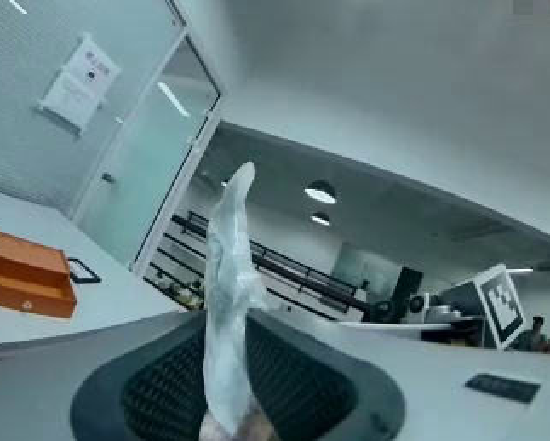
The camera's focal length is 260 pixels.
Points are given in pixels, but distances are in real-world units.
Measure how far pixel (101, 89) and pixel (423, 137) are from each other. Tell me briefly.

2.66 m or so.

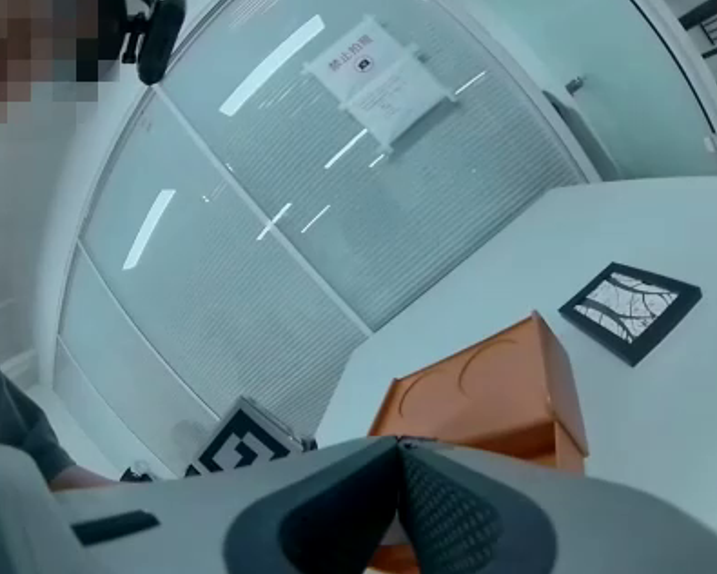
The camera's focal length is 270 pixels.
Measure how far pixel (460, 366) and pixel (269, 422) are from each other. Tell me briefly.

0.24 m or so.

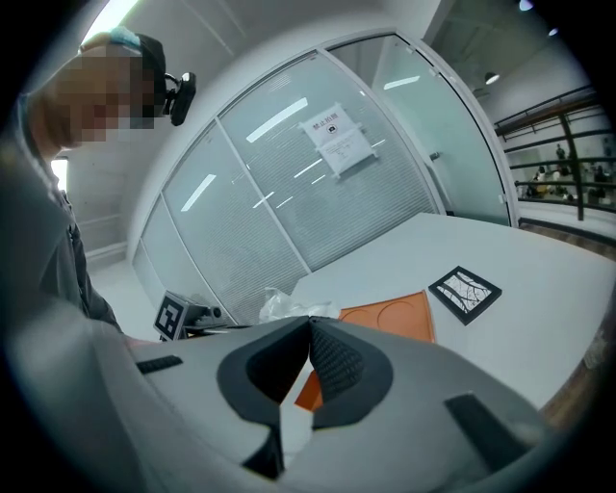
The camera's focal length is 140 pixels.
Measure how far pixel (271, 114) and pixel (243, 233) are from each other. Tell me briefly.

0.99 m or so.

